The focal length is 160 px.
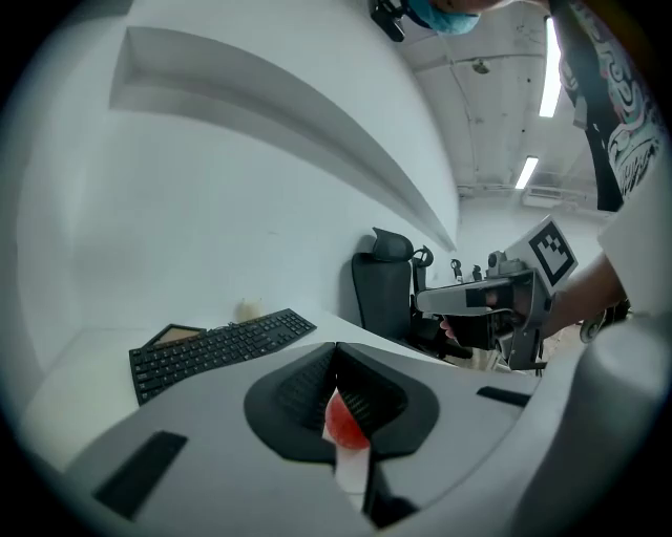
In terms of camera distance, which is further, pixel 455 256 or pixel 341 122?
pixel 455 256

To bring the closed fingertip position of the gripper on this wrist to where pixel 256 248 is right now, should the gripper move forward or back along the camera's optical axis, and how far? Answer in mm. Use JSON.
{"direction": "forward", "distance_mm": 345}

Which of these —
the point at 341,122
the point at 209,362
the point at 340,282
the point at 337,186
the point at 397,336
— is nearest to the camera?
the point at 209,362

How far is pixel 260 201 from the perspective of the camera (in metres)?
0.442

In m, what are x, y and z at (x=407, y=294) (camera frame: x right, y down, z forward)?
(0.464, 0.183, 0.974)

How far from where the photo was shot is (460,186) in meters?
3.227

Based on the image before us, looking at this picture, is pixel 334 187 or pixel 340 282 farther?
pixel 340 282

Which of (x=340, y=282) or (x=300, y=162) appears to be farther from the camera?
(x=340, y=282)

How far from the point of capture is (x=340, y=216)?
69.5 cm

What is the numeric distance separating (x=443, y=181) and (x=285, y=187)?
7.210ft

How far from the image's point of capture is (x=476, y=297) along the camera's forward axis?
11.8cm

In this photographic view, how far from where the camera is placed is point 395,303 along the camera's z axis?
0.888 metres

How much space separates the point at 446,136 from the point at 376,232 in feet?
9.709

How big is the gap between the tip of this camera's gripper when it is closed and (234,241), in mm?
437

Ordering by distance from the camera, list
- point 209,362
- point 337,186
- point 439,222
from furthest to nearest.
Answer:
point 439,222 → point 337,186 → point 209,362

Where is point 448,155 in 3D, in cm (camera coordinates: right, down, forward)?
(226.7, -223.7, 242.3)

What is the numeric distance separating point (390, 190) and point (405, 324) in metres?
0.905

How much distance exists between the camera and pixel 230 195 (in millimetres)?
376

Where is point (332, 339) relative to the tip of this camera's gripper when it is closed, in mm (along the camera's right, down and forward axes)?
(-20, 157, 322)

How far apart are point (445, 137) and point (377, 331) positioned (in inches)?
131.48

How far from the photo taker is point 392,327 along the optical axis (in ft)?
2.814

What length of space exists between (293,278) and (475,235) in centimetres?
499.0

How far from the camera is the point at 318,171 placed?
57.6 centimetres

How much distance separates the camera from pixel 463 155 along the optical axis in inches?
89.24

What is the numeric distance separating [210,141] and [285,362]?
55.8cm

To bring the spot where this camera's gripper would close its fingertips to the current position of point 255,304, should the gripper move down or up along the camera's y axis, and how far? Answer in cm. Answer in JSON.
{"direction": "down", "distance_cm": 6.8}

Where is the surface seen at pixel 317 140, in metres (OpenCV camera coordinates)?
(-0.076, -0.513, 0.543)
